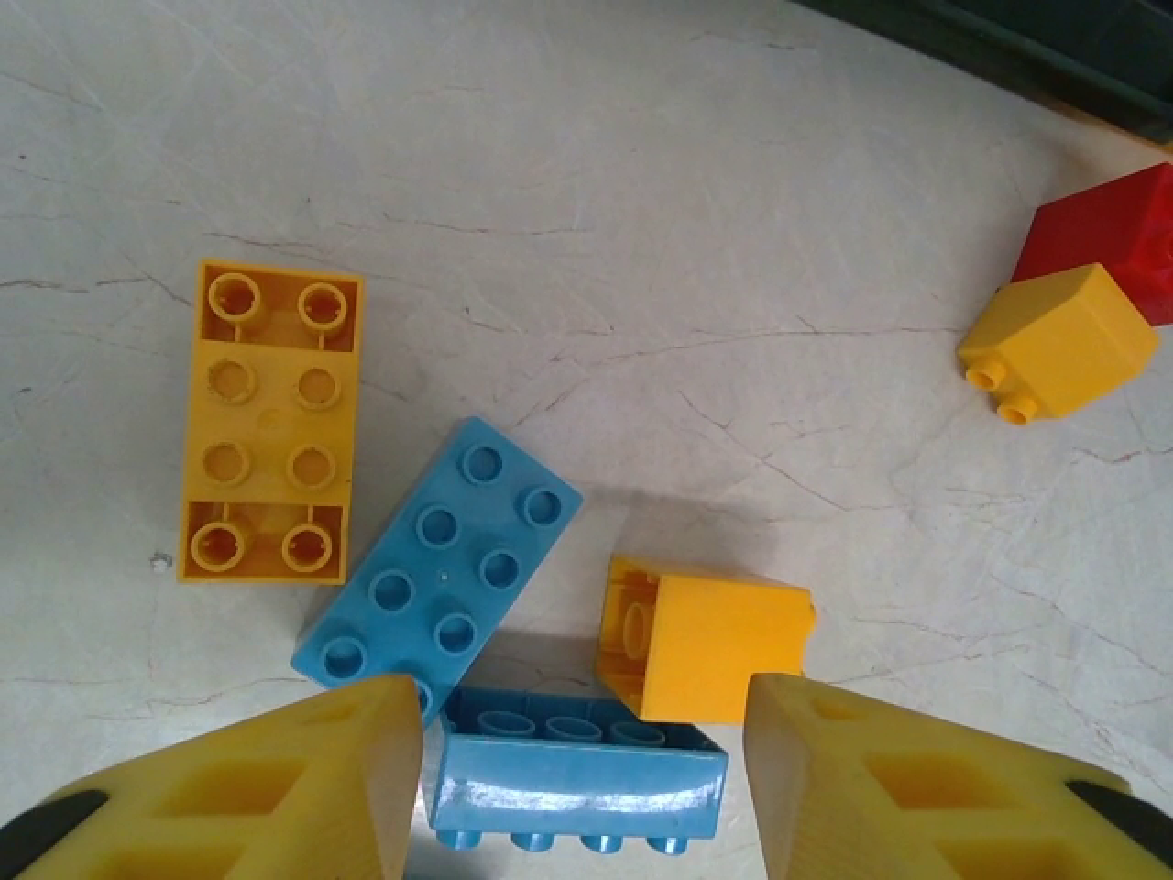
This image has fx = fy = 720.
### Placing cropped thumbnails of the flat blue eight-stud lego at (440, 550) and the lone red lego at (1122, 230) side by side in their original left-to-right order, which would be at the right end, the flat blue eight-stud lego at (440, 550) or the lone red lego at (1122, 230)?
The lone red lego.

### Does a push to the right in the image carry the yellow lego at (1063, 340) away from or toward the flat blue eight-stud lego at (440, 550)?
Away from.

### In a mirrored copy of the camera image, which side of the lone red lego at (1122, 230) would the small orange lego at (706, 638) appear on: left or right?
Right.

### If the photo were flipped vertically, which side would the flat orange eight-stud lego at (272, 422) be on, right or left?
Left.

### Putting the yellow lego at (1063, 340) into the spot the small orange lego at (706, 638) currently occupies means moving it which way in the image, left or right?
Left.

